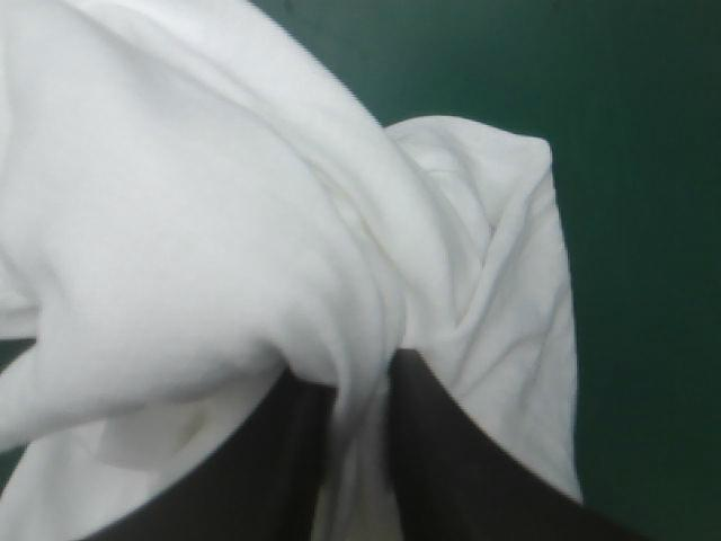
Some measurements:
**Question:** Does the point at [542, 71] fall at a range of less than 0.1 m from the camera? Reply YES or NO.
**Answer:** NO.

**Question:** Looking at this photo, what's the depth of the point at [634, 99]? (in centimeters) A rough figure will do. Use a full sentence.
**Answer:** The point at [634, 99] is at a depth of 20 cm.

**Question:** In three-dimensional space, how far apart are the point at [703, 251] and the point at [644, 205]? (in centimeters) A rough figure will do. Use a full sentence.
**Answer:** The segment joining the point at [703, 251] and the point at [644, 205] has a length of 3 cm.

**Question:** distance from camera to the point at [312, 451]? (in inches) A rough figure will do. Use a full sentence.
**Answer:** The point at [312, 451] is at a depth of 4 in.

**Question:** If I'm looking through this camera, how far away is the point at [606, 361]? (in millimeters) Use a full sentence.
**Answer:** Looking through the camera, the point at [606, 361] is about 202 mm away.

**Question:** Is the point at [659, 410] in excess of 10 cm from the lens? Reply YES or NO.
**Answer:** YES.

